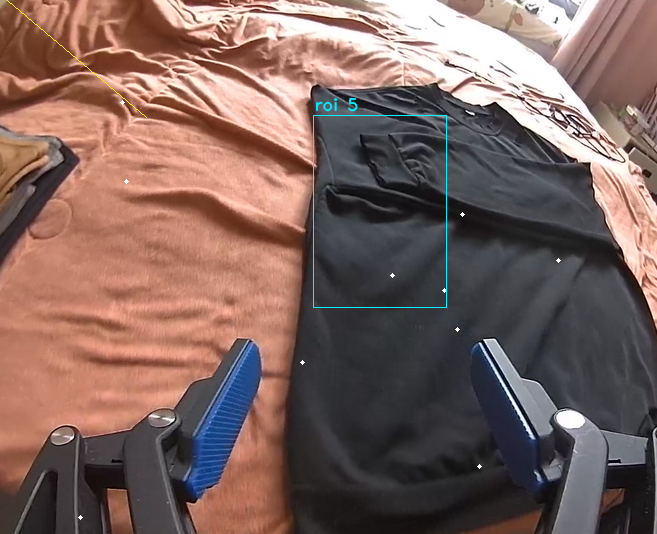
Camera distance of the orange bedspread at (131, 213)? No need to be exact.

roughly 33 cm

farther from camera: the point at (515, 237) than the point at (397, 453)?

yes

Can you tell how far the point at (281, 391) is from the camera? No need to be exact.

roughly 27 cm

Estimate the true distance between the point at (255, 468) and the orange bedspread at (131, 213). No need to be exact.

roughly 26 cm

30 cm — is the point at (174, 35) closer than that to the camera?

no

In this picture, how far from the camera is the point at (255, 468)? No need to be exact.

roughly 23 cm

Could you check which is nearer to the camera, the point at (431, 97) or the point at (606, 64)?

the point at (431, 97)

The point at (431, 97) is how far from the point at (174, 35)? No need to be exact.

roughly 49 cm

